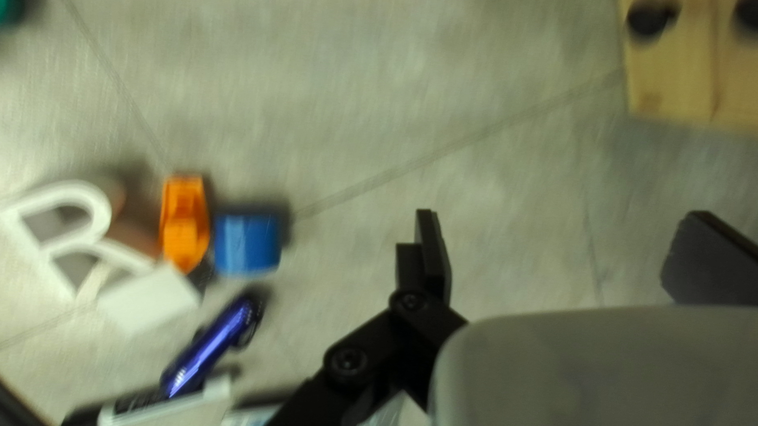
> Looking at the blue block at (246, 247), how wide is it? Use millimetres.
44 millimeters
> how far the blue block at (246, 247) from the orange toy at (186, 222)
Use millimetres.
41 millimeters
